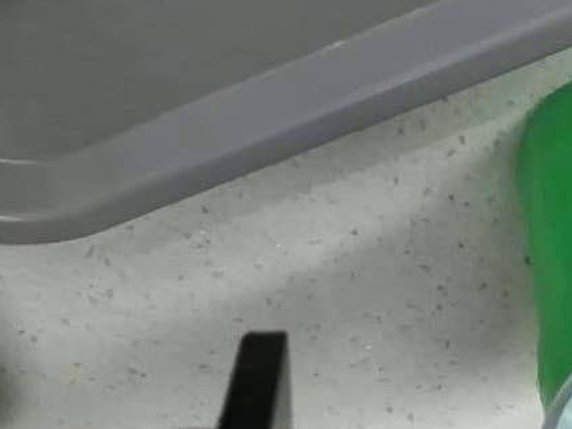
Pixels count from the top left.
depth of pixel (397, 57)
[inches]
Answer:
about 10.9 inches
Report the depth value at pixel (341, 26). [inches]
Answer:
about 11.0 inches
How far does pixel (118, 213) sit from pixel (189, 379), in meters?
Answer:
about 0.092 meters
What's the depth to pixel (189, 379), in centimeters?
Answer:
about 36.7 centimeters
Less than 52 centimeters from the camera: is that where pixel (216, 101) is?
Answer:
yes
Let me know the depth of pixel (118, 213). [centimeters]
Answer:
about 30.1 centimeters
